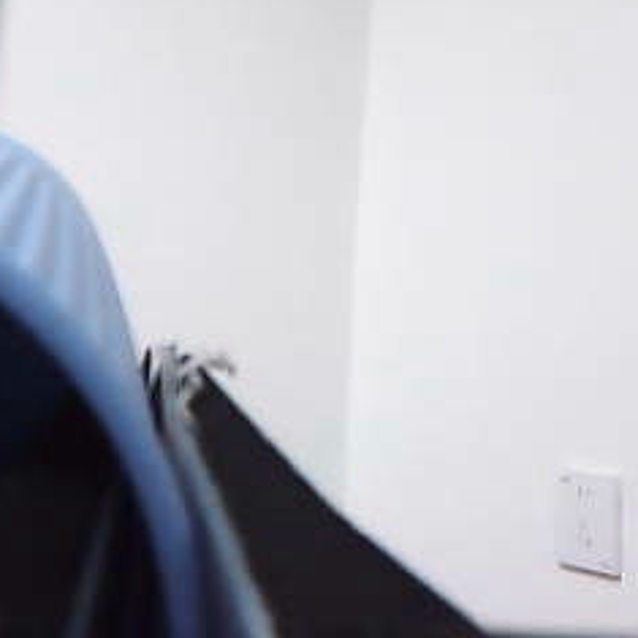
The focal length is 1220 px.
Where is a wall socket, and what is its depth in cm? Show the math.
Pixel: (590, 522)
Edge pixels: (589, 468), (589, 574)
Apparent size = 574 − 468 = 106 px
Real size ≈ 9.9 cm
Distance = focal length × real size ÷ apparent size = 1220 × 9.9 ÷ 106 = 113.9 cm
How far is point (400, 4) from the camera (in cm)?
162.3
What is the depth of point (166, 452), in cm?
10.9
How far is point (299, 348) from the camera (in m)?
1.61
